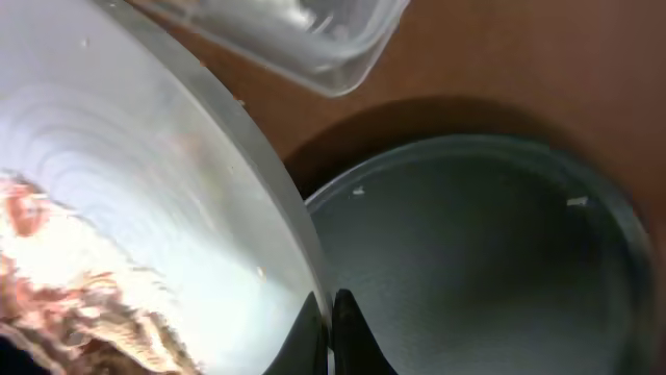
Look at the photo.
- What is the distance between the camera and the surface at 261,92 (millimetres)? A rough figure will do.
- 225 mm
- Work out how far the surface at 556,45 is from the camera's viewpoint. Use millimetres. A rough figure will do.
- 247 mm
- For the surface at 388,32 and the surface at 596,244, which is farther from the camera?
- the surface at 596,244
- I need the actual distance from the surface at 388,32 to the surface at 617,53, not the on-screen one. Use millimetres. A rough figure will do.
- 180 mm
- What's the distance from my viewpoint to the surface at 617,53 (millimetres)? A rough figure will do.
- 254 mm
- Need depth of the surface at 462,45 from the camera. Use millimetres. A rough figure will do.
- 238 mm
